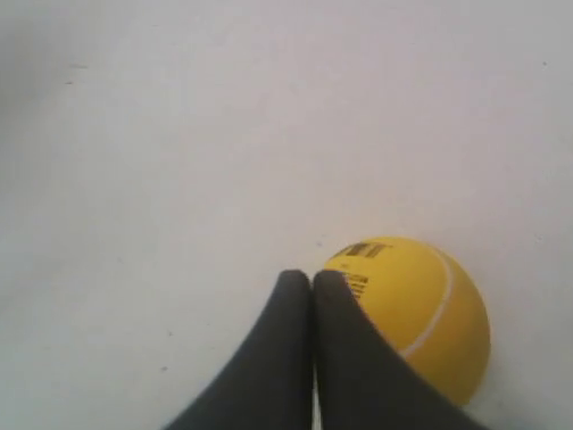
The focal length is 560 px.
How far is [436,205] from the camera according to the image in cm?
20.8

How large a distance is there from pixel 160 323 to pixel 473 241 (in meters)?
0.118

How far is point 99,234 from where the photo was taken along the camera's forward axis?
0.692ft

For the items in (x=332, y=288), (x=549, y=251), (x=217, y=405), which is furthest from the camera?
(x=549, y=251)

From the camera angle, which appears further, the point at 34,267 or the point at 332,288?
the point at 34,267

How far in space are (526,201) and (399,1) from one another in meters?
0.091

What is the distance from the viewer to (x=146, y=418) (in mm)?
205

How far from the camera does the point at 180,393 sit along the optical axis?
0.205 m

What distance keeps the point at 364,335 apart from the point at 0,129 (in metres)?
0.179

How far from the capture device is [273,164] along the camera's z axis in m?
0.211

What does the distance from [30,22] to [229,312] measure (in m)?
0.135

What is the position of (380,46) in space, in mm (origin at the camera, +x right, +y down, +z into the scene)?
(36, -65, 214)

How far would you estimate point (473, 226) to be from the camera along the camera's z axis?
0.207m

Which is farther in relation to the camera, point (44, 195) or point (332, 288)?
point (44, 195)

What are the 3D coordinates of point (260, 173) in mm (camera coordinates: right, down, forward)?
(-10, -16, 211)

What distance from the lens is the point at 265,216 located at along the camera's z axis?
21.0 cm

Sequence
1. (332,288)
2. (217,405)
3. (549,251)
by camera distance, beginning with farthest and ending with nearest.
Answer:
(549,251) → (332,288) → (217,405)

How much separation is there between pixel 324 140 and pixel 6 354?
139 millimetres

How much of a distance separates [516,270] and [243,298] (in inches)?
3.96

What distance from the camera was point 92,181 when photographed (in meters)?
0.213

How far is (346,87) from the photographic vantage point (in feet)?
0.699

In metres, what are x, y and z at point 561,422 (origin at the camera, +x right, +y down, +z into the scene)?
(0.097, 0.073, 0.200)
